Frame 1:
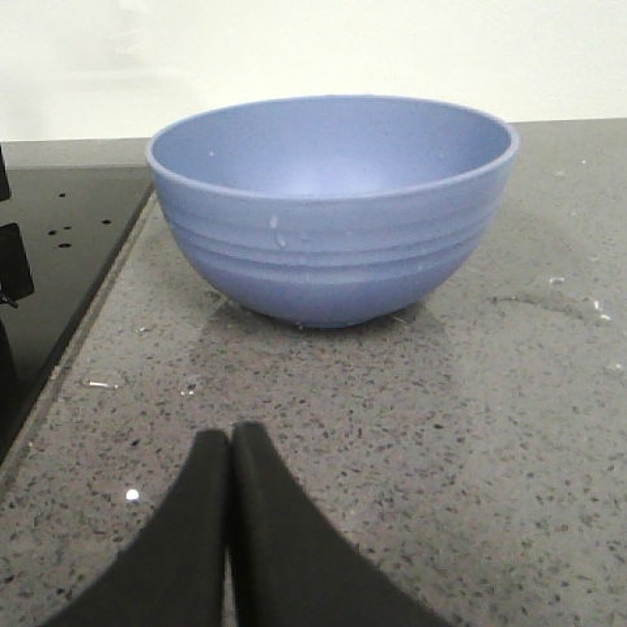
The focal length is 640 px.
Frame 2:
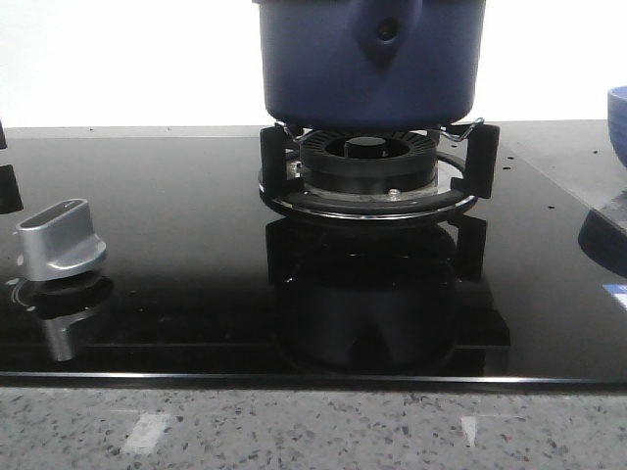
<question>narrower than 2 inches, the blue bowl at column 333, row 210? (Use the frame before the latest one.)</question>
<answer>no</answer>
